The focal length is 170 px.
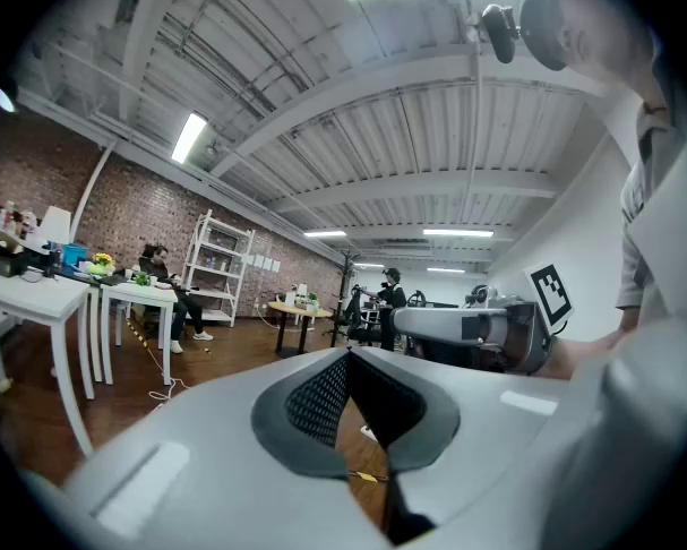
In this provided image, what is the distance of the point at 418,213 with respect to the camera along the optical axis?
3404 millimetres

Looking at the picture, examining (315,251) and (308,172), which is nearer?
(308,172)

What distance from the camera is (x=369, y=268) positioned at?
5826 mm

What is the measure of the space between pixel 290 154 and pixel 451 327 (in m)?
3.035

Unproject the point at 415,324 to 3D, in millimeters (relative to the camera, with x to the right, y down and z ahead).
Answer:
(56, 39, 125)

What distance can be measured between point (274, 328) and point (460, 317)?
13.661 feet

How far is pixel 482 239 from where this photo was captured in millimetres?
3666

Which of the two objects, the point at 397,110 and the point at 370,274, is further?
the point at 370,274

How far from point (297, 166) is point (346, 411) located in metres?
3.510

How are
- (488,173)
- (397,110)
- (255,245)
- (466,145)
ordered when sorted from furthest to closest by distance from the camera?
1. (255,245)
2. (488,173)
3. (466,145)
4. (397,110)

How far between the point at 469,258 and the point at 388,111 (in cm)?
475.3

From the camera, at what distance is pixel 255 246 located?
3.942 m

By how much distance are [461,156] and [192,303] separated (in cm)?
418.4

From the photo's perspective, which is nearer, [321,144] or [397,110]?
[397,110]

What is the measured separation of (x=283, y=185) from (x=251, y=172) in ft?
2.251

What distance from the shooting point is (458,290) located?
5061 millimetres

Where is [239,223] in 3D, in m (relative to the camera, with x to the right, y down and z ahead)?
(-2.417, -1.172, 3.501)

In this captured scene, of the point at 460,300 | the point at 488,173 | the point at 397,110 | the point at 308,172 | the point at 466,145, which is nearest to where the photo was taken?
the point at 397,110

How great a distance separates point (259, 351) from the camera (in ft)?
7.790

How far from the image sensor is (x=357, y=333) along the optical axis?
9.028 ft

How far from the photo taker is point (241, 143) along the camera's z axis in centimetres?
165.7

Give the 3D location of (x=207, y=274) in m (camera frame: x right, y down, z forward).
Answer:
(-2.801, 0.021, 2.997)

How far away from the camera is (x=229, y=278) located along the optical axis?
341.2 cm
